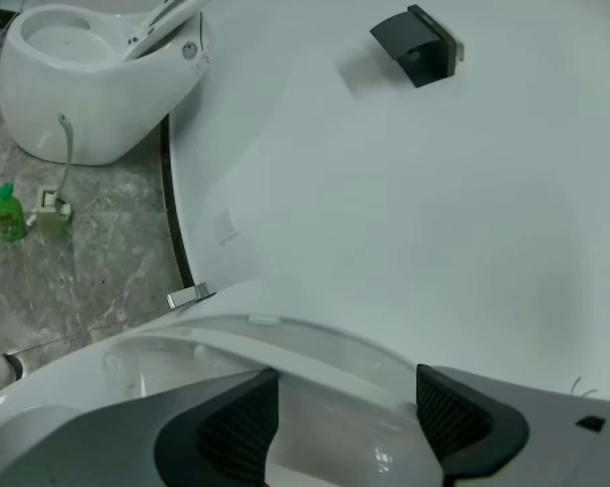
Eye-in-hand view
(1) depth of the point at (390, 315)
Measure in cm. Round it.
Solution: 40
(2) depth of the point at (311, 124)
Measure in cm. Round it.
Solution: 50
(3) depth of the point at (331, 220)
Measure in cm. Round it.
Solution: 47
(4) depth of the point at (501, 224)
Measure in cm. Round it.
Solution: 28
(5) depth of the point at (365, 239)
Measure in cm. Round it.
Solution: 43
